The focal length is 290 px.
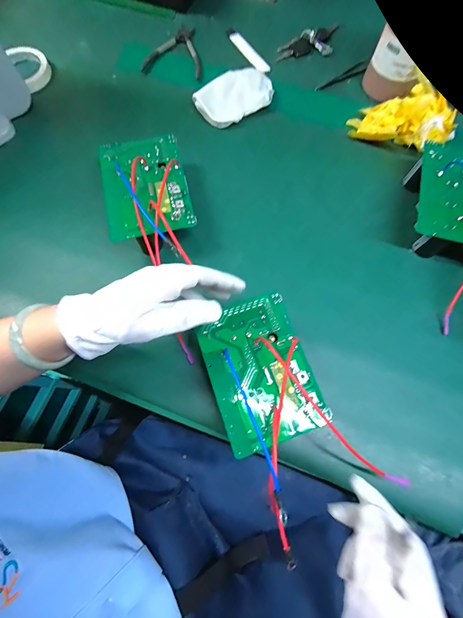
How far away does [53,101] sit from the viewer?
516 millimetres

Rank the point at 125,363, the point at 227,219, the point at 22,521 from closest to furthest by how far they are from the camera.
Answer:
the point at 22,521 → the point at 125,363 → the point at 227,219

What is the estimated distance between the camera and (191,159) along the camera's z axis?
0.476 meters

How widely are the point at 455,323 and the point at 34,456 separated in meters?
0.499

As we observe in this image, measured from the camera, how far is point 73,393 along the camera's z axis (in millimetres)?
701

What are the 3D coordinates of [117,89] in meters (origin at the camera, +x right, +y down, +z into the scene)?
(-0.200, -0.386, 0.517)

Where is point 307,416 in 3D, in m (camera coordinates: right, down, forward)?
(0.082, 0.115, 0.313)

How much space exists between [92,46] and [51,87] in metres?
0.122

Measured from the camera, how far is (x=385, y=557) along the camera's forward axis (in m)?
0.228

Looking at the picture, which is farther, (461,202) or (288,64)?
(288,64)

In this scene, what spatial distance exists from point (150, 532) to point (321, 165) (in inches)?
22.60

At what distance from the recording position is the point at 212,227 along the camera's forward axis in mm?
437

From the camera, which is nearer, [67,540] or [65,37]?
[67,540]

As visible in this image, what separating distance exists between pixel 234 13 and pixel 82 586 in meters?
0.916

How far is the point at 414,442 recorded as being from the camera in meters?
0.359

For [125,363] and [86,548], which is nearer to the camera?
[86,548]

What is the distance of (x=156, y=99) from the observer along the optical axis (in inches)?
19.83

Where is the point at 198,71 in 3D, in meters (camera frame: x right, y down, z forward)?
(-0.060, -0.428, 0.530)

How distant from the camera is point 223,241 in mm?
438

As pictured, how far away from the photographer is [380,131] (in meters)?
0.463

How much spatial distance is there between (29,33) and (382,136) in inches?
27.11

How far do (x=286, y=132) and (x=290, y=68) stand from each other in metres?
0.162

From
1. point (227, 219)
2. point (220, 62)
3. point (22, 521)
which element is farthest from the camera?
point (220, 62)
